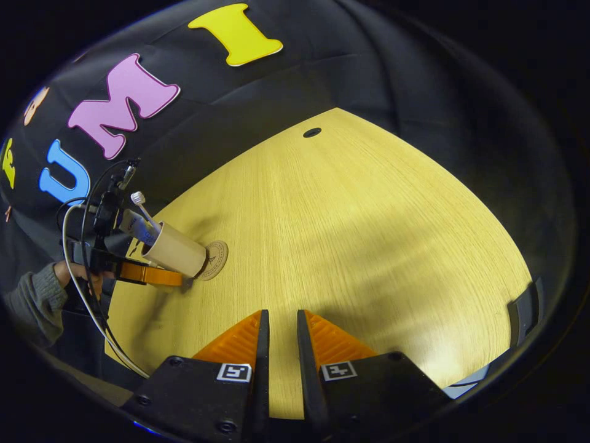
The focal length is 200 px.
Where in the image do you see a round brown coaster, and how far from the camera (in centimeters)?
(215,259), 31.7 centimeters

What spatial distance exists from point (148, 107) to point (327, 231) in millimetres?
608

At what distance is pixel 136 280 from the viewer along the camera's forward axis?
0.723 feet

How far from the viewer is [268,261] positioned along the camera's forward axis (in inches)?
10.37

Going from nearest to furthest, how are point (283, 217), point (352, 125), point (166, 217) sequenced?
point (283, 217) < point (352, 125) < point (166, 217)

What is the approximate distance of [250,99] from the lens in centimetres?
45.5

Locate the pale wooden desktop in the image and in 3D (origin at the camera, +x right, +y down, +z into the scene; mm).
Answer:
(370,246), at (84, 30, 206)

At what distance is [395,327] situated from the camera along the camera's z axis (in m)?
0.14

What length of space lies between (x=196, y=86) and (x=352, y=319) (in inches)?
25.62

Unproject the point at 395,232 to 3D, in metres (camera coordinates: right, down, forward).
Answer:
(0.113, 0.013, 0.201)

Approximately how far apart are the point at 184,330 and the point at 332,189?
356mm

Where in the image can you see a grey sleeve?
(39,298)

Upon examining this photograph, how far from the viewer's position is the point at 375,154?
0.30 m

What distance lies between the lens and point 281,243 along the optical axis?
274 mm

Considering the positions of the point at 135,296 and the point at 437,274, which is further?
the point at 135,296

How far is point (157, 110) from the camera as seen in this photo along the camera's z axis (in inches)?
14.98

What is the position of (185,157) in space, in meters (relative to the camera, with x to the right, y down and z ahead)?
(-0.355, -0.245, 0.554)

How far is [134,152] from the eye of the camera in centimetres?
44.9

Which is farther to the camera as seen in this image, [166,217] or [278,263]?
[166,217]

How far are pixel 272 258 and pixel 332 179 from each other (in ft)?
0.55
